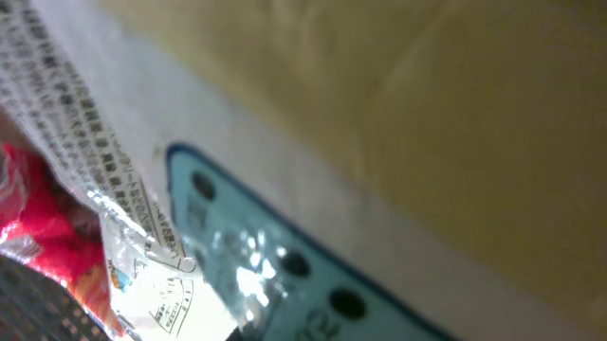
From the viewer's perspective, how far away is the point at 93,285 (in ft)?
0.77

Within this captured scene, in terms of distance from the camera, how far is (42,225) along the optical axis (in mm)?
238

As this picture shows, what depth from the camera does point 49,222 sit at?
24.3 cm

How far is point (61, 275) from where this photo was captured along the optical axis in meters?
0.24

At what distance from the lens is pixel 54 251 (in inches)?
9.49

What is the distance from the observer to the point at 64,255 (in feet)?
0.80

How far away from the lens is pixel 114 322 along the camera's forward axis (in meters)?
0.21
